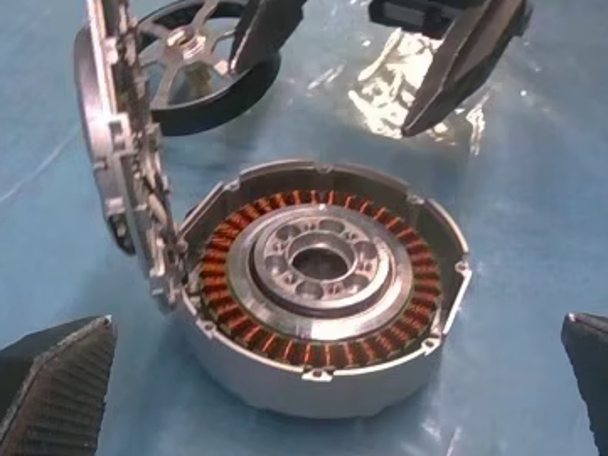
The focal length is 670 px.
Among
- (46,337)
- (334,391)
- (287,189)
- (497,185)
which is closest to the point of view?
(46,337)

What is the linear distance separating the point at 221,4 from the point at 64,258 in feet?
0.52

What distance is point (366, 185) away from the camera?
0.24 m

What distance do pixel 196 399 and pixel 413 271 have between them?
0.08 m

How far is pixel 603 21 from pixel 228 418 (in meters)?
0.35

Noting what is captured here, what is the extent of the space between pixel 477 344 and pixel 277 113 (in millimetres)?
153

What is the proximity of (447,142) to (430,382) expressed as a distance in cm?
13.7

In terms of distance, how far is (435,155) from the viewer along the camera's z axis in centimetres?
31.4

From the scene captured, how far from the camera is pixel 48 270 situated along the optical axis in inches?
9.66

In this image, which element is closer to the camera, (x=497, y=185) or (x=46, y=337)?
(x=46, y=337)

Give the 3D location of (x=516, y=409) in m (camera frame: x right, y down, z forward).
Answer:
(0.069, 0.060, 0.218)

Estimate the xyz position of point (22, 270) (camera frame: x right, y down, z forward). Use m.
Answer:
(-0.106, 0.016, 0.245)

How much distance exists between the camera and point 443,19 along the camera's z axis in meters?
0.29

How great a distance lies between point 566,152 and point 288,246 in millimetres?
170

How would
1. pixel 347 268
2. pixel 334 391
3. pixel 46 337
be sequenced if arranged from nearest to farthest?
pixel 46 337, pixel 334 391, pixel 347 268

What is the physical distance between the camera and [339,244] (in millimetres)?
223

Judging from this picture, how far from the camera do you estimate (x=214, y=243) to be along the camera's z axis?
0.22 metres

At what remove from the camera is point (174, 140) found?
1.005 feet

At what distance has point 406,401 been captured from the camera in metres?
0.22

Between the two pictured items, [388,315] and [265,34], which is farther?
[265,34]

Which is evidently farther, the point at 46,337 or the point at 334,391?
the point at 334,391

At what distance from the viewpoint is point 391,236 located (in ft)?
0.75

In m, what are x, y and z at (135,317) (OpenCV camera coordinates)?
(-0.060, 0.032, 0.233)
